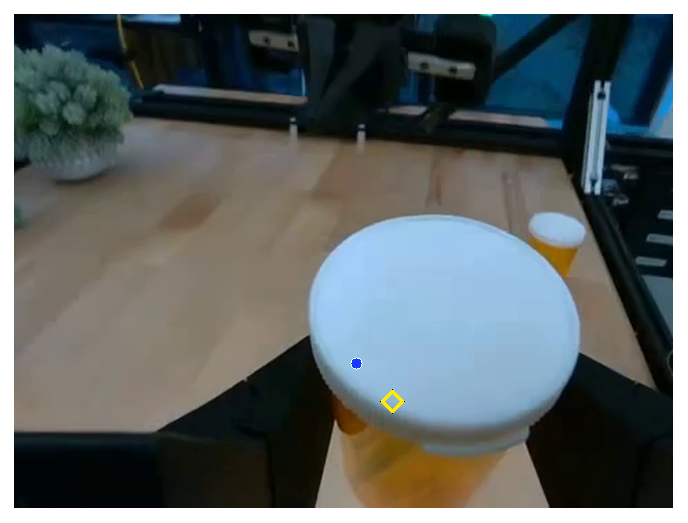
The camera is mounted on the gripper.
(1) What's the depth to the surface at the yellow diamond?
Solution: That's 0.063 meters.
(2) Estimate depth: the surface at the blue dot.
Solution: Approximately 0.067 meters.
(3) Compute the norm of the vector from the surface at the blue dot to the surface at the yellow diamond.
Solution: Roughly 0.008 meters.
